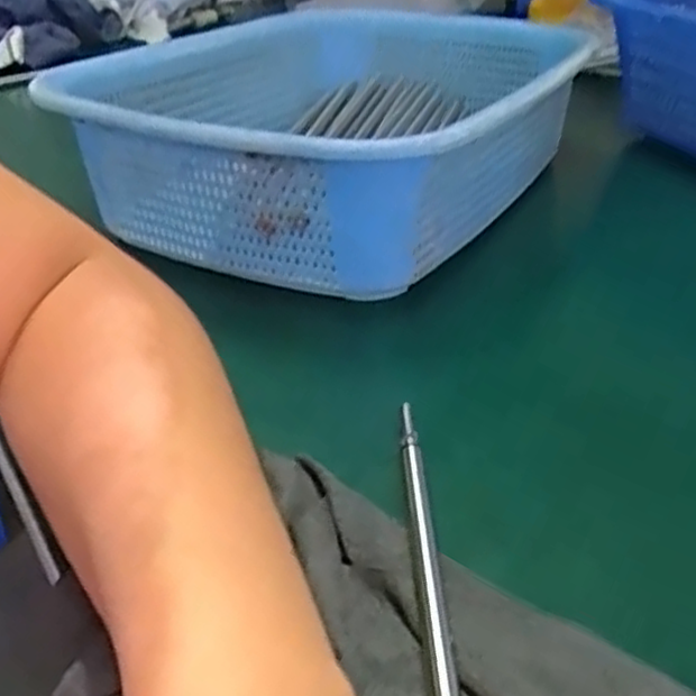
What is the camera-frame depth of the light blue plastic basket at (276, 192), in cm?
50.4
